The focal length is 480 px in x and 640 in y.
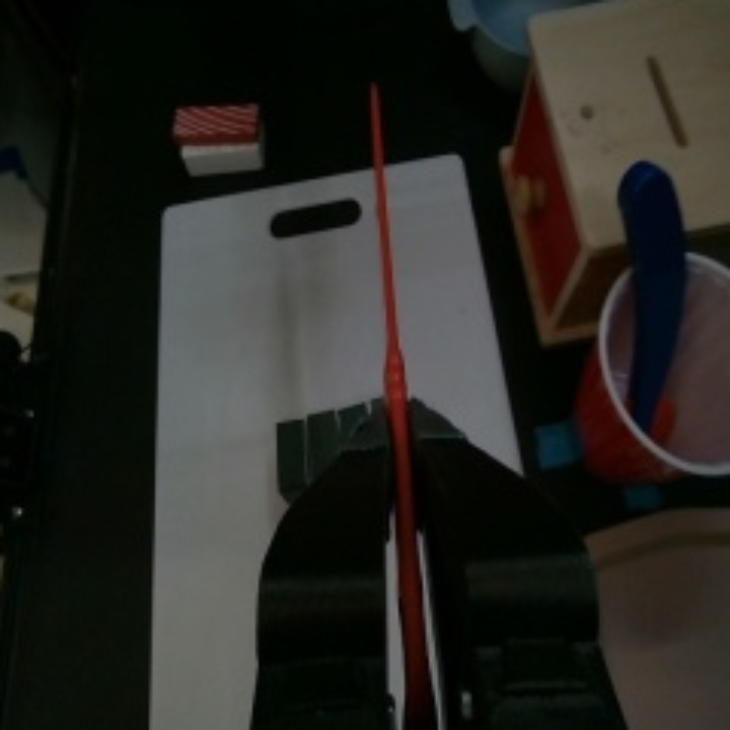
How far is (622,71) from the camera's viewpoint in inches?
12.36

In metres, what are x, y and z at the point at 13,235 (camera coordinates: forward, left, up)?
(0.875, 0.638, 0.176)

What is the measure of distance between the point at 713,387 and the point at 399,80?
336mm

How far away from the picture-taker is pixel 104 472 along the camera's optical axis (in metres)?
0.365

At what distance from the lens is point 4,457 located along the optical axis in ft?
1.113

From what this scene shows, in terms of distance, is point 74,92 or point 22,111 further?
point 22,111

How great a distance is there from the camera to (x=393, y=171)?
0.432 meters

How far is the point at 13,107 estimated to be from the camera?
2.733 ft

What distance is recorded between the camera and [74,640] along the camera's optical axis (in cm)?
33.0

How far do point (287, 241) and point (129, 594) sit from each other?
0.239 meters

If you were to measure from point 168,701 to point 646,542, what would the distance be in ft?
1.084

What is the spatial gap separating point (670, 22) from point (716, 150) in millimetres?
84

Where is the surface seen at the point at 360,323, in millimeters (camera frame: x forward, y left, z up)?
(392, 4, 25)

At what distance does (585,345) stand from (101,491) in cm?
38.4

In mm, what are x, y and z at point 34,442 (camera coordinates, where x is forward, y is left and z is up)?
(359, 248, -44)

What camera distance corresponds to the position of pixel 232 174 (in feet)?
1.451

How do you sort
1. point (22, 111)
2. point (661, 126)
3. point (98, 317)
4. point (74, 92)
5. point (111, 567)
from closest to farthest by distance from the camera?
1. point (661, 126)
2. point (111, 567)
3. point (98, 317)
4. point (74, 92)
5. point (22, 111)

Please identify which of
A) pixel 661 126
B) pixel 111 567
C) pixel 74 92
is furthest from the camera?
pixel 74 92

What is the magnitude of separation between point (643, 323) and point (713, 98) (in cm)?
13.1

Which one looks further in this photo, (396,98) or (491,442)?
(396,98)

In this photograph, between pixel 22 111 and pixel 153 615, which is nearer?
pixel 153 615

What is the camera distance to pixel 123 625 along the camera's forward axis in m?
0.331

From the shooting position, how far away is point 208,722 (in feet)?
1.018
